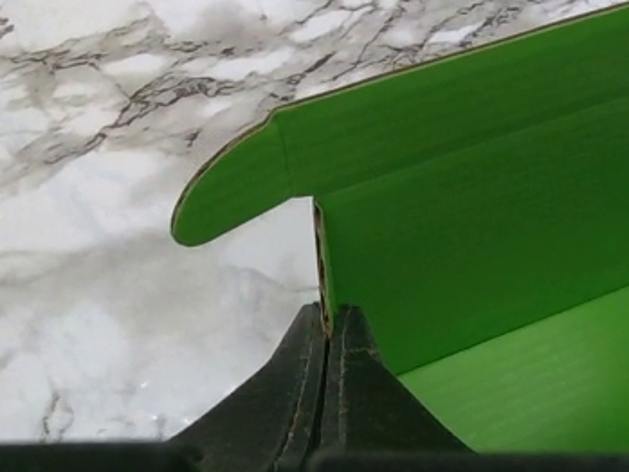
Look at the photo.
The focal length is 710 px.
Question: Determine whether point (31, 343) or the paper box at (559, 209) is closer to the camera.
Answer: paper box at (559, 209)

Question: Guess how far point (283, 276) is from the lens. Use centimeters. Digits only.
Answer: 22.4

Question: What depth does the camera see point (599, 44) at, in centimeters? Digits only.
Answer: 11.8

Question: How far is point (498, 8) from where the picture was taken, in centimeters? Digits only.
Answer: 26.2

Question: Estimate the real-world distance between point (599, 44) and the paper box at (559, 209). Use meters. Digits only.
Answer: 0.050

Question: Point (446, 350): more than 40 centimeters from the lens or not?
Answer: No

